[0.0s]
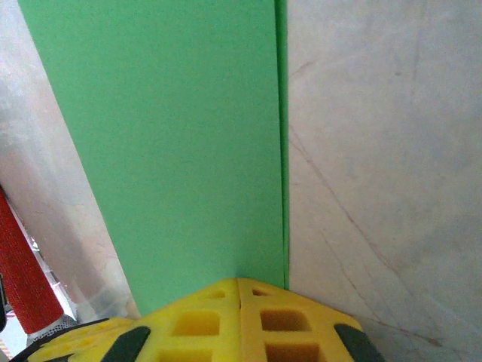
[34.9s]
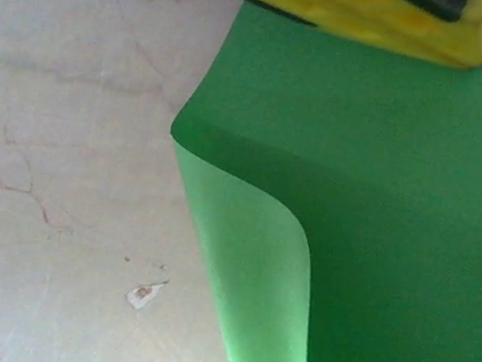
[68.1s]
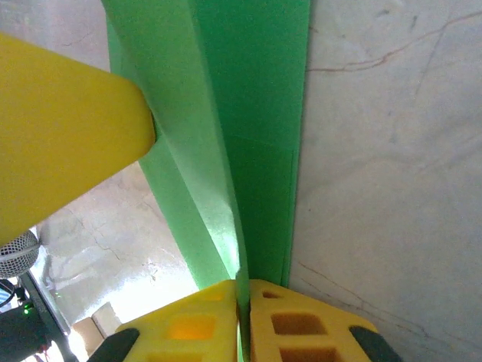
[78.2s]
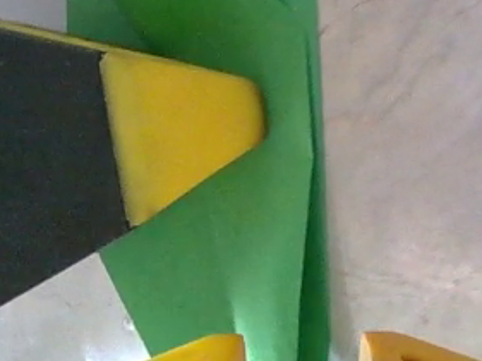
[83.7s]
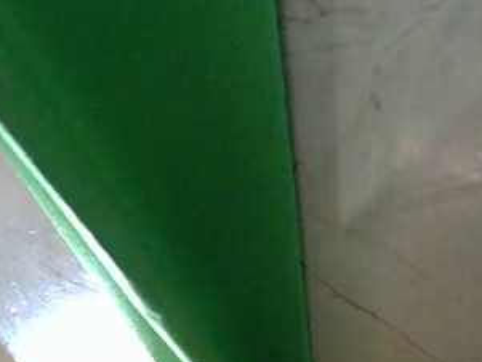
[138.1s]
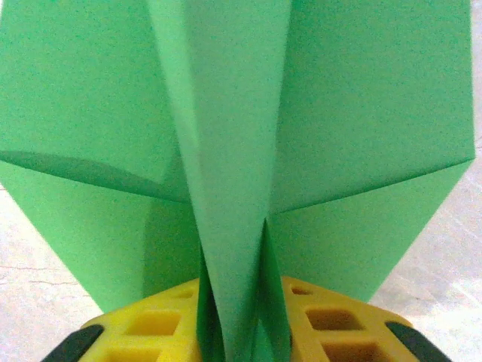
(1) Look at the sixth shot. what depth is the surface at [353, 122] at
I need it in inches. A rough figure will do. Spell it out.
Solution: three inches
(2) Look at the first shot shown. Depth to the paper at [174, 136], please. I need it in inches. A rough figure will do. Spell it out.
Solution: three inches
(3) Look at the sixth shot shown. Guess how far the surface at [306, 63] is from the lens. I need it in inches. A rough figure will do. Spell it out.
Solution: three inches
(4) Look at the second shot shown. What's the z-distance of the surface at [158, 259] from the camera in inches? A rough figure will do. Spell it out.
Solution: five inches
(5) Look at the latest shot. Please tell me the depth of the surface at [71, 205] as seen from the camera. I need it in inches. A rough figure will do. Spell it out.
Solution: three inches
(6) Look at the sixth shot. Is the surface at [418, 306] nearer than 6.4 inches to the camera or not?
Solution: yes
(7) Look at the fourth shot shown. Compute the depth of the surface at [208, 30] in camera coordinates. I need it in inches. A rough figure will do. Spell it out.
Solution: six inches
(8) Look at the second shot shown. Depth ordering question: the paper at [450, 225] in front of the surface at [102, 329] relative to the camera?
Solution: yes
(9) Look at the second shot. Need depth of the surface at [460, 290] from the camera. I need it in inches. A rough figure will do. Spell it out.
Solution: four inches
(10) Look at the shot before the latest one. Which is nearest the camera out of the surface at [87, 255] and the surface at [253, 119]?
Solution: the surface at [253, 119]
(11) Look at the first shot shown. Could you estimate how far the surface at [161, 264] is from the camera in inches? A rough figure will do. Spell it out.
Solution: five inches
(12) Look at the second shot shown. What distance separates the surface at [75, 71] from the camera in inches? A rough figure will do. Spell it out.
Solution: six inches
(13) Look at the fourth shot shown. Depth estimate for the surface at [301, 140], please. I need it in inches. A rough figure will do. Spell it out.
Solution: six inches
